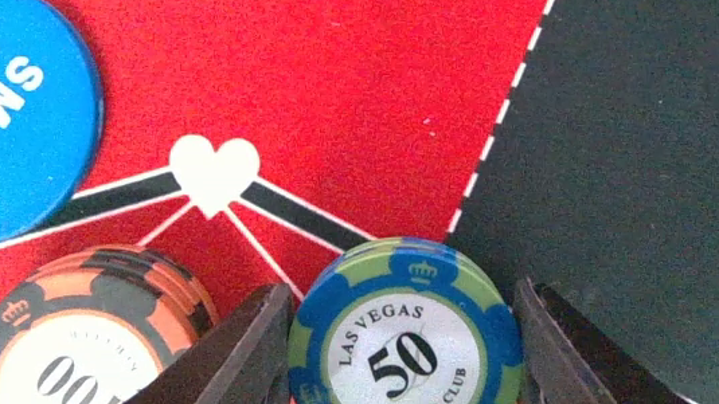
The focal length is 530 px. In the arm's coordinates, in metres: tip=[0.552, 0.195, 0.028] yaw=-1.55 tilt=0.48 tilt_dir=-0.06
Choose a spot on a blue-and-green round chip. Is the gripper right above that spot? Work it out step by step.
Blue-and-green round chip: at (406, 345)
Going straight down, the gripper lands at: (402, 313)
Gap right in the picture ≈ 0.000 m
Gap up in the picture ≈ -0.003 m
Picture right, in the arm's axes = (cos(yaw), sin(yaw)) = (cos(-1.55), sin(-1.55)) = (0.021, -1.000)
Picture up, in the arm's axes = (-sin(yaw), cos(yaw)) = (1.000, 0.021)
Move = gap right · picture right + gap up · picture up = 0.000 · (0.021, -1.000) + (-0.003) · (1.000, 0.021) = (-0.003, 0.000) m
New position = tip + move = (0.552, 0.195) + (-0.003, 0.000) = (0.549, 0.195) m
Length of the move = √((-0.003)² + 0.000²) = 0.003 m
Lined up (within 0.02 m)? 0.003 < 0.02, so yes
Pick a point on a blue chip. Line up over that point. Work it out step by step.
Blue chip: at (34, 85)
Going straight down, the gripper lands at: (402, 313)
Gap right in the picture ≈ -0.067 m
Gap up in the picture ≈ 0.041 m
Picture right, in the arm's axes = (cos(yaw), sin(yaw)) = (cos(-1.55), sin(-1.55)) = (0.021, -1.000)
Picture up, in the arm's axes = (-sin(yaw), cos(yaw)) = (1.000, 0.021)
Move = gap right · picture right + gap up · picture up = -0.067 · (0.021, -1.000) + 0.041 · (1.000, 0.021) = (0.040, 0.068) m
New position = tip + move = (0.552, 0.195) + (0.040, 0.068) = (0.592, 0.263) m
Length of the move = √(0.040² + 0.068²) = 0.079 m
Lined up to begin with (within 0.02 m)? 0.079 ≥ 0.02, so no
